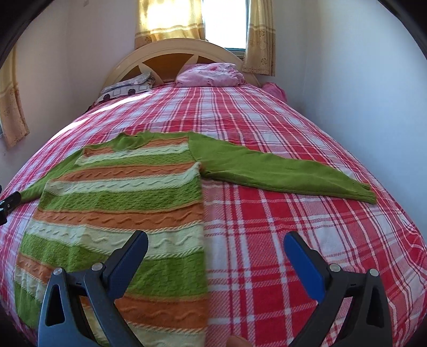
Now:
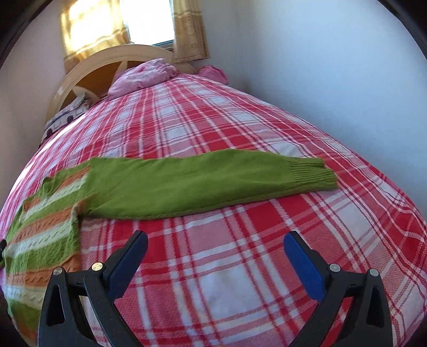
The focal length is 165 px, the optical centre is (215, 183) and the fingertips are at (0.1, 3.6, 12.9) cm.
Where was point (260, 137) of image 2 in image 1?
[331, 160]
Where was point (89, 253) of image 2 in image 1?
[214, 205]
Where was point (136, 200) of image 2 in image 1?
[258, 175]
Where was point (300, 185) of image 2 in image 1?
[357, 195]
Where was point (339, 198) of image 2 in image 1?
[376, 210]
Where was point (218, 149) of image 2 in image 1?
[307, 160]
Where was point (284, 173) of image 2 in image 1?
[349, 185]
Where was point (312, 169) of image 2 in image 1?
[362, 188]
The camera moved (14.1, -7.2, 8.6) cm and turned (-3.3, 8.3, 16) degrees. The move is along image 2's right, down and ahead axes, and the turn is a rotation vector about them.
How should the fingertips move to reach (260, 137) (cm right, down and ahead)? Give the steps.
In image 1: (331, 160)
Lens distortion: too large to triangulate
Estimated depth ≈ 31.8 cm
Right of the camera ≈ 9.3 cm
Down from the camera ≈ -9.4 cm
From the fingertips = (right, down, depth) - fingertips = (9.3, -9.4, 31.8) - (0.1, 3.6, 12.9) = (9.2, -13.0, 18.9) cm
Is that point where the fingertips would close? no
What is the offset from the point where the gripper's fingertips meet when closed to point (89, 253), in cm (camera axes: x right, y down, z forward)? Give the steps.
In image 1: (214, 205)
Lens distortion: too large to triangulate
Estimated depth ≈ 16.2 cm
Right of the camera ≈ -17.3 cm
Down from the camera ≈ 9.6 cm
From the fingertips = (right, down, depth) - fingertips = (-17.3, 9.6, 16.2) - (0.1, 3.6, 12.9) = (-17.4, 6.0, 3.3) cm
Is that point where the fingertips would close? no
